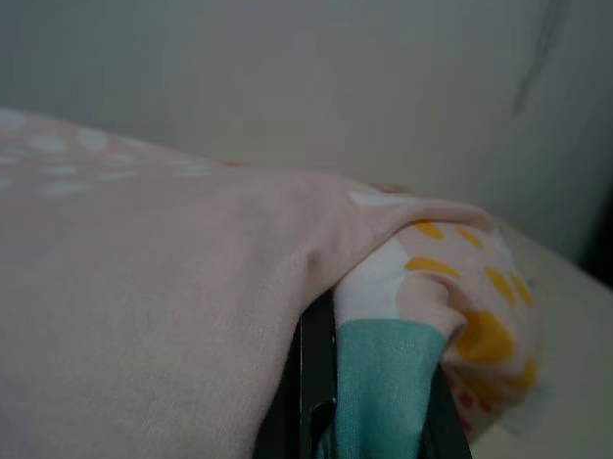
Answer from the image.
The depth of the surface at <493, 276> is 9.5 cm.
The surface at <502, 358> has a depth from the camera of 8.7 cm.
From the camera's viewpoint, the farther of the surface at <365, 364> and the surface at <71, 162> is the surface at <71, 162>.
